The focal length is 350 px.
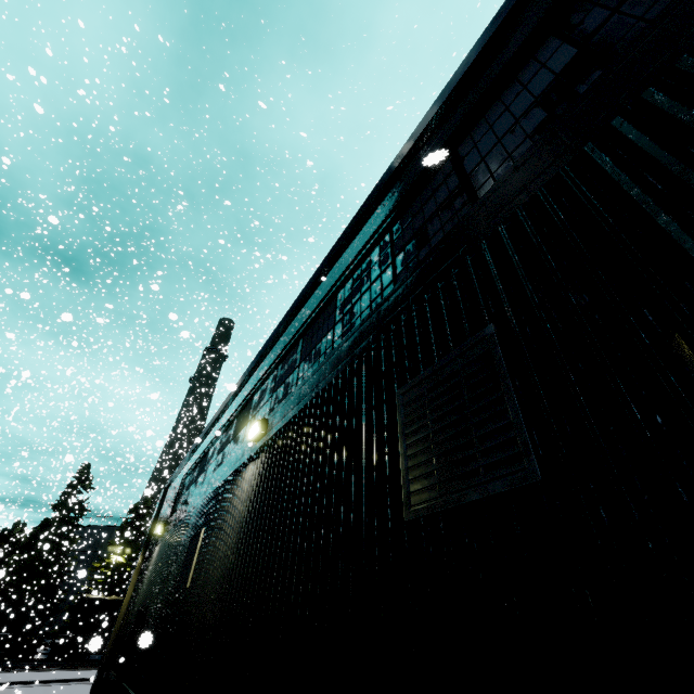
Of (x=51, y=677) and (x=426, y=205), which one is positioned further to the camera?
(x=51, y=677)

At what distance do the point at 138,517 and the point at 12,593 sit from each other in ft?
43.6

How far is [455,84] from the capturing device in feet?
13.2

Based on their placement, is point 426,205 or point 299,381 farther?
point 299,381

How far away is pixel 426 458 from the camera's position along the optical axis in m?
2.34

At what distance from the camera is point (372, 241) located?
4992 millimetres

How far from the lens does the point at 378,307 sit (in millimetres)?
3879

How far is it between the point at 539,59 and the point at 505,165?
1149mm

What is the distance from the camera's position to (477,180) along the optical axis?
11.1ft

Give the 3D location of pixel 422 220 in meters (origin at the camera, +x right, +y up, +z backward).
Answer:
(0.89, 1.48, -4.08)

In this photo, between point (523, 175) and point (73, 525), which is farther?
point (73, 525)

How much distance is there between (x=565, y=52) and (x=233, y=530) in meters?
6.92

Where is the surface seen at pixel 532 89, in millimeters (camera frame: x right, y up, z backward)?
(1682, 2329, -3139)

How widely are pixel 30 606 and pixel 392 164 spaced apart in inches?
1839

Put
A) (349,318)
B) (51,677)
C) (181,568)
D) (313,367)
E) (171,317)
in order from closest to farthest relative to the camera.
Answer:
(349,318), (313,367), (171,317), (181,568), (51,677)

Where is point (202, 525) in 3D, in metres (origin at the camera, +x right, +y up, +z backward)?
(-3.08, -3.80, -7.39)

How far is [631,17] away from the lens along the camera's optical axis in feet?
8.00

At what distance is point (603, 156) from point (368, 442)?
8.45 feet

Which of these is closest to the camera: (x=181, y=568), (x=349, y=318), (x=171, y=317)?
(x=349, y=318)

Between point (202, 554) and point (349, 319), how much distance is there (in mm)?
5346

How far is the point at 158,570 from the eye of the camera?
9977 mm

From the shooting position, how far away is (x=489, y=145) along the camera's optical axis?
3.42m

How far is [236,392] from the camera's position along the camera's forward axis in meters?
9.34
